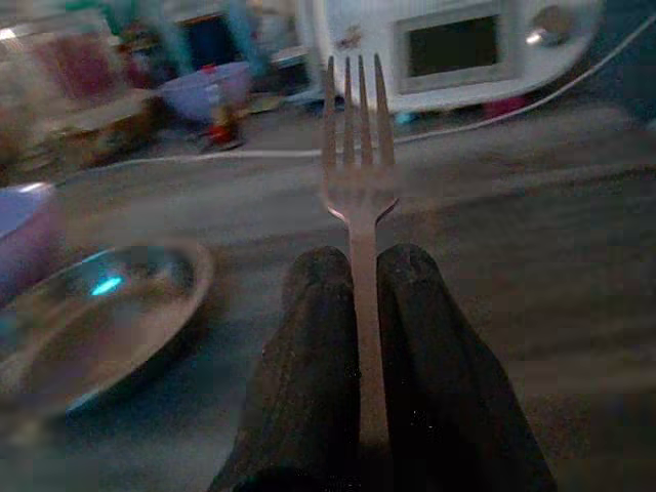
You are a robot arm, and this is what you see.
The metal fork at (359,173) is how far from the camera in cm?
about 12.6 cm

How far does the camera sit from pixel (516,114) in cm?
about 40.1 cm

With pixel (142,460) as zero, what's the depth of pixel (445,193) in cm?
about 13.3 cm

